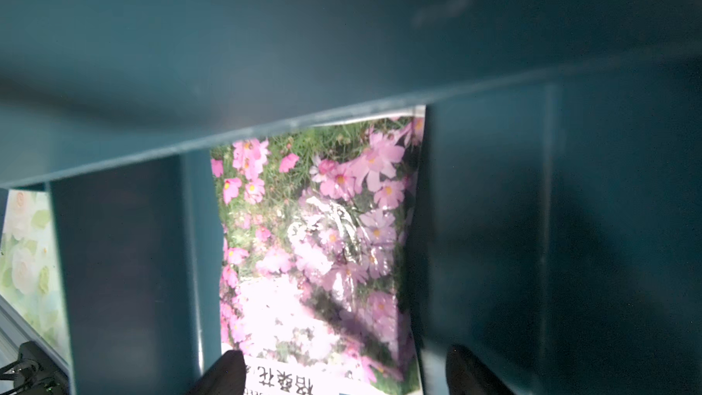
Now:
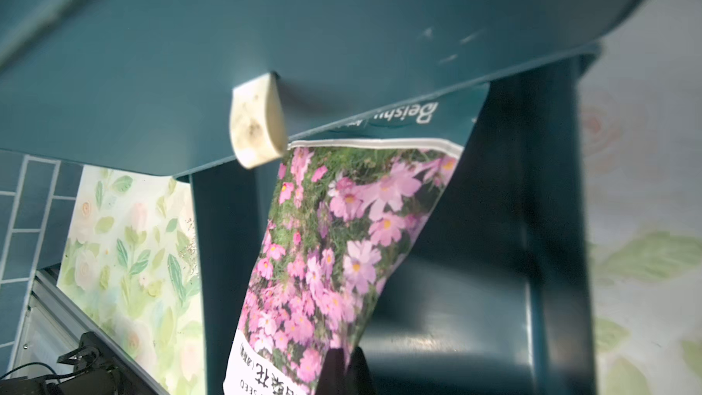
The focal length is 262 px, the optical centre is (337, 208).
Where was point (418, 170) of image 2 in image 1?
moved
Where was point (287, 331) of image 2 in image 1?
moved
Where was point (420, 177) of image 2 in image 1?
moved
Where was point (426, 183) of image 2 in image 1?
moved
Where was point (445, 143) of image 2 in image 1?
moved
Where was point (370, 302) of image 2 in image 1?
moved
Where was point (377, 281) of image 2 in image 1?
moved
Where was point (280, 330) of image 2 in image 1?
moved
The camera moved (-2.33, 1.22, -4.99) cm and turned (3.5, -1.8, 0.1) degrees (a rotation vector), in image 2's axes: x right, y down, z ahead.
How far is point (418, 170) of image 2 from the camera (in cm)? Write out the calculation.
In image 1: it moved, so can't triangulate
Depth by eye ~ 8.6 cm
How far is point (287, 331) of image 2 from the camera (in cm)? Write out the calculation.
In image 1: it moved, so can't triangulate
Depth by eye ~ 11.7 cm
